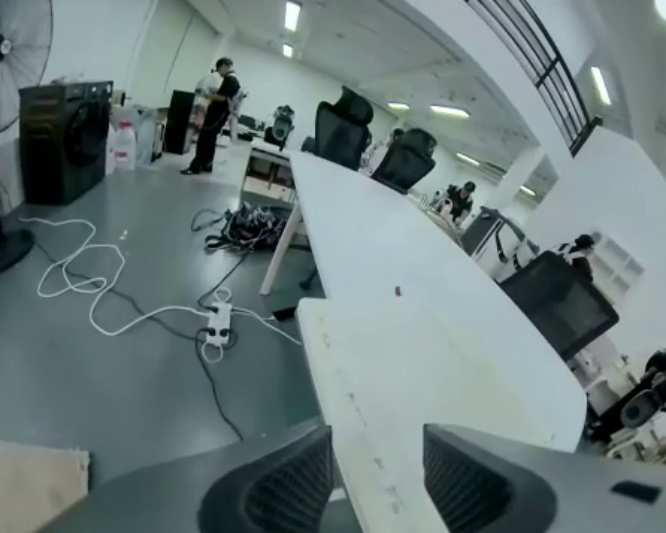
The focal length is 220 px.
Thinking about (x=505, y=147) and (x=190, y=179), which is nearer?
(x=190, y=179)

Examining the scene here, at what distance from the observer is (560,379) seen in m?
0.267

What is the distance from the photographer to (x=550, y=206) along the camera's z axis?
262.6cm

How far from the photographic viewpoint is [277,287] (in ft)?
4.309

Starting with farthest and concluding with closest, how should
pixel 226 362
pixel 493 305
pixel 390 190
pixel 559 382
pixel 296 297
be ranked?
pixel 296 297
pixel 390 190
pixel 226 362
pixel 493 305
pixel 559 382

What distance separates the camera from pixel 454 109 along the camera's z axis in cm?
335.4

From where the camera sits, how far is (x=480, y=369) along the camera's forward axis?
0.687ft

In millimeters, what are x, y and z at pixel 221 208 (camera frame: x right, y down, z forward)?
(-1000, -539, 1997)

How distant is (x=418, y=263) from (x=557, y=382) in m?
0.380

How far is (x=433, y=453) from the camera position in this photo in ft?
0.242

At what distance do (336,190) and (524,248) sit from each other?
10.089 ft

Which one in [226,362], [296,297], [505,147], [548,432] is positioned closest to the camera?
[548,432]

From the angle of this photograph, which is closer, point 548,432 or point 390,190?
point 548,432

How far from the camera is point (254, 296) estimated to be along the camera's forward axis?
1199mm

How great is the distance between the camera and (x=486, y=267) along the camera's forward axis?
247.1cm

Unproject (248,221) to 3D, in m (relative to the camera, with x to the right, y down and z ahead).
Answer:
(-0.599, -0.325, 1.608)

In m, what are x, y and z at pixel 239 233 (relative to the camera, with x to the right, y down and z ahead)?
(-0.638, -0.234, 1.543)

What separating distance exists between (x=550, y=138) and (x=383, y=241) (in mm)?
3930

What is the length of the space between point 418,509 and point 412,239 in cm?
54.7

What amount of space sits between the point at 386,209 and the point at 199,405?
3.028ft

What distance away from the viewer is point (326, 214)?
44.3 centimetres

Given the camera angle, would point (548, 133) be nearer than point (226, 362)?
No

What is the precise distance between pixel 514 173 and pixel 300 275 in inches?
133.09
